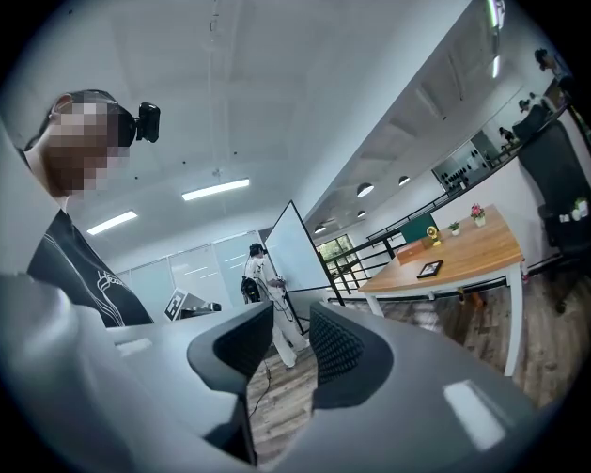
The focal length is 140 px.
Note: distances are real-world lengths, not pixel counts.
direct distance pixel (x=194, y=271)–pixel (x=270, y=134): 3386 mm
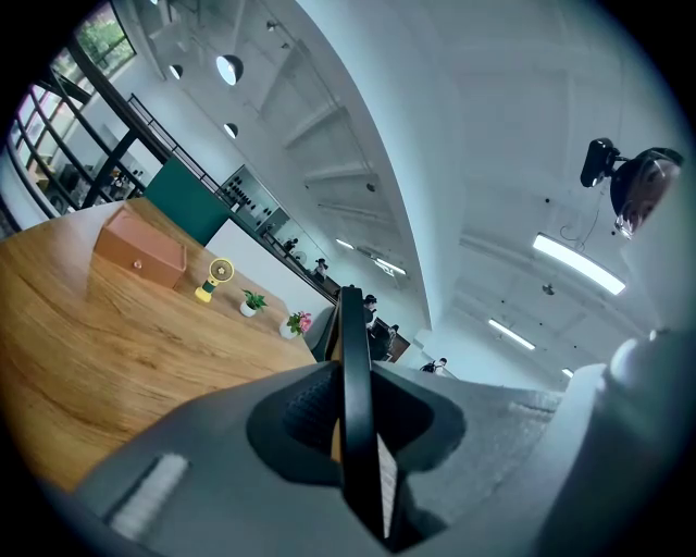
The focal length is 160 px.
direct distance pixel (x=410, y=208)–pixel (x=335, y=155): 2956 mm
